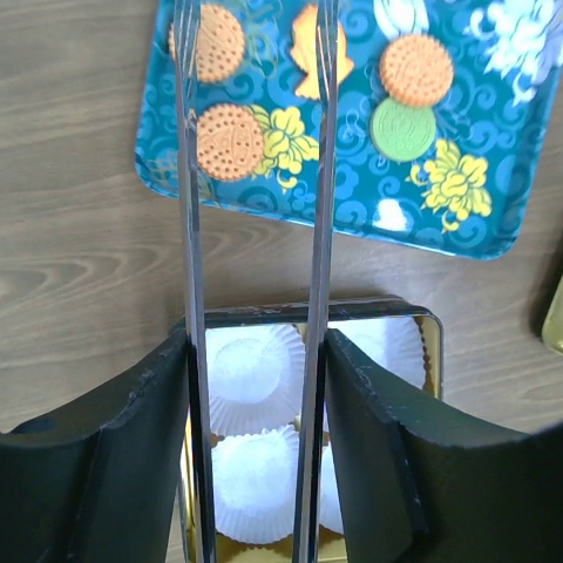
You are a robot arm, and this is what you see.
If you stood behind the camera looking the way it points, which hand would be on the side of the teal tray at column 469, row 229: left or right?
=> right
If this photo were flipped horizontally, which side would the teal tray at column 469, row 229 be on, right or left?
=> left
